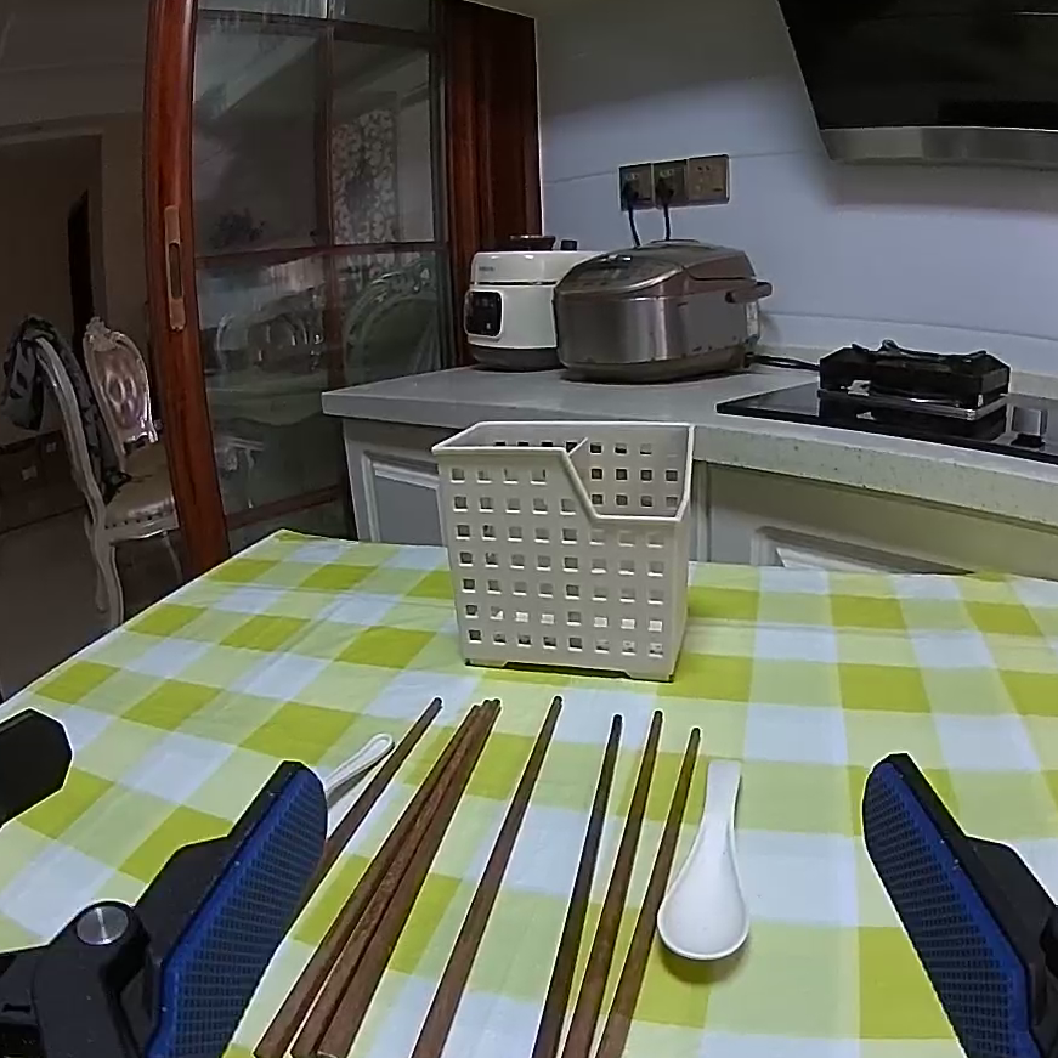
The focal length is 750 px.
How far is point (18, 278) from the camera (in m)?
3.85
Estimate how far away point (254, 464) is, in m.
1.35
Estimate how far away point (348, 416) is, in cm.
122.1
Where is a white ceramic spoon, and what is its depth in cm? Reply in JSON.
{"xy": [702, 914], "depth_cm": 25.8}
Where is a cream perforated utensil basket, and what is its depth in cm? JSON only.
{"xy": [567, 535], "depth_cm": 44.5}
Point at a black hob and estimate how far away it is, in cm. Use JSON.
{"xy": [1040, 430], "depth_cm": 64.2}
